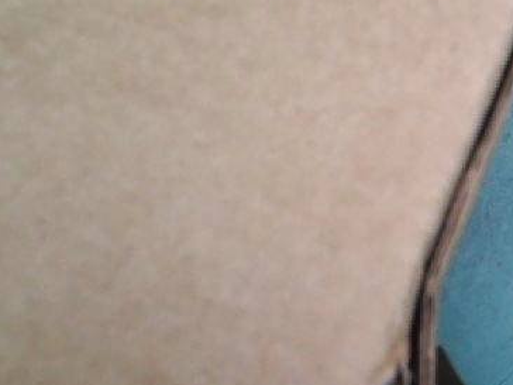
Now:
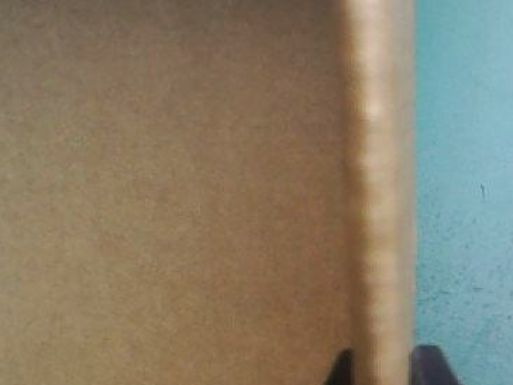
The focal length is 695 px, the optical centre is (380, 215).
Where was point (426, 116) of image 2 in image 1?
out of view
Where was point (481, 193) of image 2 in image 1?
out of view
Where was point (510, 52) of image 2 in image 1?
out of view
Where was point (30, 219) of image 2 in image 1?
out of view
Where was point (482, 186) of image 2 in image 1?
out of view
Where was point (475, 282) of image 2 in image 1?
out of view
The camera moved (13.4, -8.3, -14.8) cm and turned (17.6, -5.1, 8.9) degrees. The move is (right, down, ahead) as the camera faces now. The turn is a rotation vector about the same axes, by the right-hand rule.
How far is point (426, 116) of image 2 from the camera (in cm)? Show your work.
Same point in image 1: out of view, so can't triangulate
Depth: about 49.2 cm
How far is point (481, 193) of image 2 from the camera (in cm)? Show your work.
Same point in image 1: out of view, so can't triangulate
Depth: about 46.0 cm
